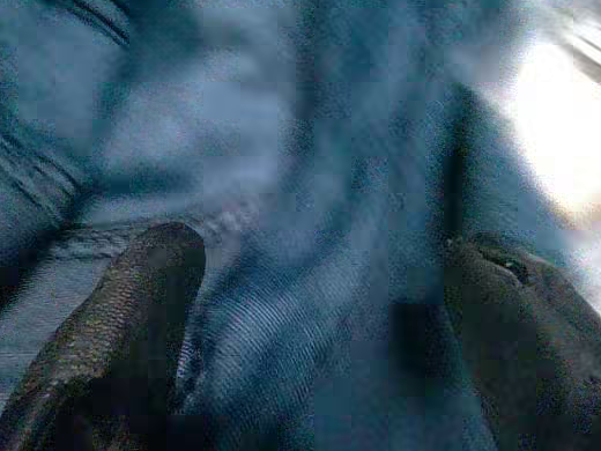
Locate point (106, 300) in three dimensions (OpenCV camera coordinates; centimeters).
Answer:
(-2.8, 1.1, 6.6)

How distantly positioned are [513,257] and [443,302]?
3.1cm

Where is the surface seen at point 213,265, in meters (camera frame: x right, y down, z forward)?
(-0.020, 0.009, 0.109)

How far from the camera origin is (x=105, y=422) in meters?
0.063

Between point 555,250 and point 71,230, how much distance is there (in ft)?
0.397

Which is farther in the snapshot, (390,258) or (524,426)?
(390,258)

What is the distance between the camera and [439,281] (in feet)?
0.346

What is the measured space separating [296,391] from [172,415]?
0.089 ft

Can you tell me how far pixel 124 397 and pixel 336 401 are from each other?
2.09 inches

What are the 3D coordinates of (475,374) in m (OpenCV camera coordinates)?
(0.033, 0.028, 0.091)

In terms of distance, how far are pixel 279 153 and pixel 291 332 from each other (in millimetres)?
43

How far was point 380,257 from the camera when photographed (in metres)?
0.113

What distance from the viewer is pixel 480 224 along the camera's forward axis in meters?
0.112

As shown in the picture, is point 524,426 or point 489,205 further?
point 489,205

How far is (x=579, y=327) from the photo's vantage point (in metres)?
0.066

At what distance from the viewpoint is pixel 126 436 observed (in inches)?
2.71

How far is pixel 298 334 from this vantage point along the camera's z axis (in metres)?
0.104

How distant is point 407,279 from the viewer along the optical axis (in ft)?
0.368

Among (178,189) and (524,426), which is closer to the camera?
(524,426)

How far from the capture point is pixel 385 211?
0.115 meters
